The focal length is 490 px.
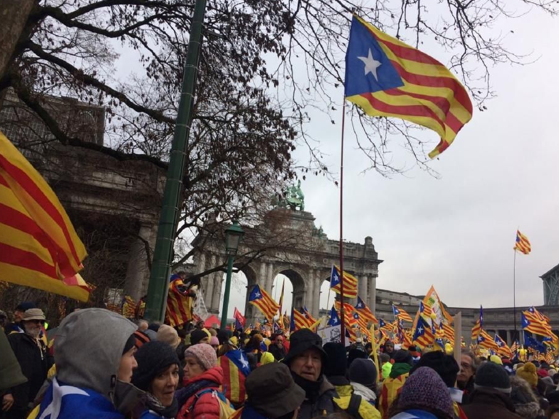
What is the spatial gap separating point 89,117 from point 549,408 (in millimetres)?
15324

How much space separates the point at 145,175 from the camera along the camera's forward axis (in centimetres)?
1838

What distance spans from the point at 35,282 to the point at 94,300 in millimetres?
14714

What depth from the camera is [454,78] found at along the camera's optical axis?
6306 millimetres

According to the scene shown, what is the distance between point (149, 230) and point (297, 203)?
60.7 m

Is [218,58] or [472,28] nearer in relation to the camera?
[472,28]

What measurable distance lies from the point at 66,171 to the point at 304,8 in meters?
11.6

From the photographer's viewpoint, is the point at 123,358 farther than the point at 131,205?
No

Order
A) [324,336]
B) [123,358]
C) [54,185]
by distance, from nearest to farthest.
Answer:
[123,358] < [324,336] < [54,185]

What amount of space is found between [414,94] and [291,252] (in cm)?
1676

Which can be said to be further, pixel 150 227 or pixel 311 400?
pixel 150 227

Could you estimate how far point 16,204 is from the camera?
332cm

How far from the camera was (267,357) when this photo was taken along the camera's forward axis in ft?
25.3

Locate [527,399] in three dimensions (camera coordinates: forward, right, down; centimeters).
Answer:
(469, 238, 182)

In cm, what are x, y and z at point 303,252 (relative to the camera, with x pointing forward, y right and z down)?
(2355, 117, 209)

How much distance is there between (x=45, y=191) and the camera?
3.49 meters

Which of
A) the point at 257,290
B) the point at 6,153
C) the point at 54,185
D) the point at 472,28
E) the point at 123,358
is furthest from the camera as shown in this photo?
the point at 257,290

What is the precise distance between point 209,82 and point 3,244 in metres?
7.91

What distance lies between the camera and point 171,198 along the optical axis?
21.6 feet

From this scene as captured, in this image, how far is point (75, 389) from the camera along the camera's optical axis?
1963 millimetres

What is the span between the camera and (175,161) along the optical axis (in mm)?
6665

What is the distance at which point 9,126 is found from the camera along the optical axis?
677 inches

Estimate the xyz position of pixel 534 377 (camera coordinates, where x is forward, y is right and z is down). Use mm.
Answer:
(6394, 3339, 2204)
